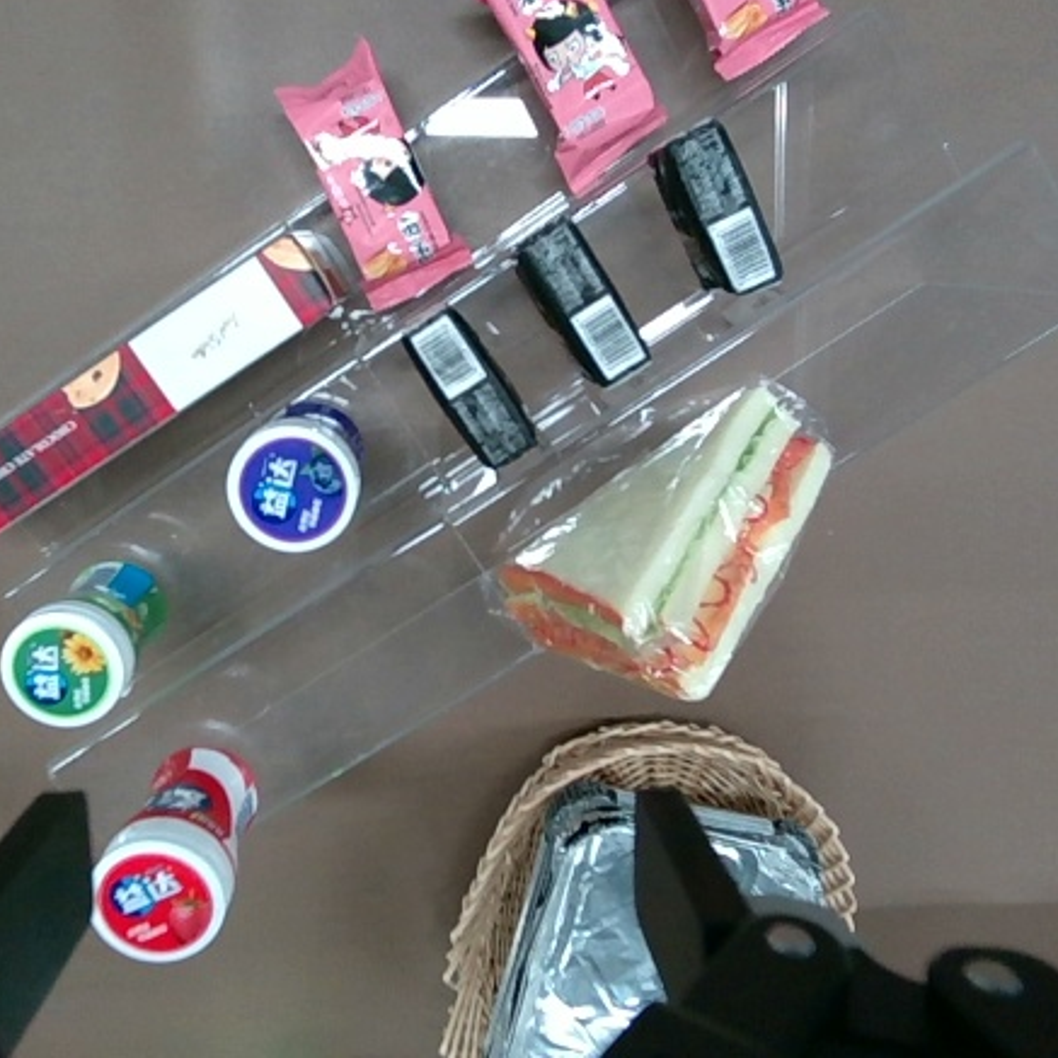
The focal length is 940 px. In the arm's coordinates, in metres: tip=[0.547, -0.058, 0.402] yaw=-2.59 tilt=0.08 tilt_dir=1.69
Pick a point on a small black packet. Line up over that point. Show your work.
Small black packet: at (700, 175)
Going straight down, the gripper lands at: (437, 432)
Gap right in the picture ≈ 0.115 m
Gap up in the picture ≈ 0.129 m
Picture right, in the arm's axes = (cos(yaw), sin(yaw)) = (cos(-2.59), sin(-2.59)) = (-0.852, -0.524)
Picture up, in the arm's axes = (-sin(yaw), cos(yaw)) = (0.524, -0.852)
Move = gap right × picture right + gap up × picture up = 0.115 × (-0.852, -0.524) + 0.129 × (0.524, -0.852) = (-0.030, -0.170) m
Target = tip + move = (0.547, -0.058) + (-0.030, -0.170) = (0.517, -0.228) m
Length of the move = √((-0.030)² + (-0.170)²) = 0.173 m
Already lined up (within 0.02 m)? 0.173 ≥ 0.02, so no
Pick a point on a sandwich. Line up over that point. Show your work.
Sandwich: at (647, 584)
Going straight down, the gripper lands at: (437, 432)
Gap right in the picture ≈ 0.078 m
Gap up in the picture ≈ -0.017 m
Picture right, in the arm's axes = (cos(yaw), sin(yaw)) = (cos(-2.59), sin(-2.59)) = (-0.852, -0.524)
Picture up, in the arm's axes = (-sin(yaw), cos(yaw)) = (0.524, -0.852)
Move = gap right × picture right + gap up × picture up = 0.078 × (-0.852, -0.524) + (-0.017) × (0.524, -0.852) = (-0.075, -0.026) m
Target = tip + move = (0.547, -0.058) + (-0.075, -0.026) = (0.472, -0.084) m
Length of the move = √((-0.075)² + (-0.026)²) = 0.079 m
Already lined up (within 0.02 m)? 0.079 ≥ 0.02, so no
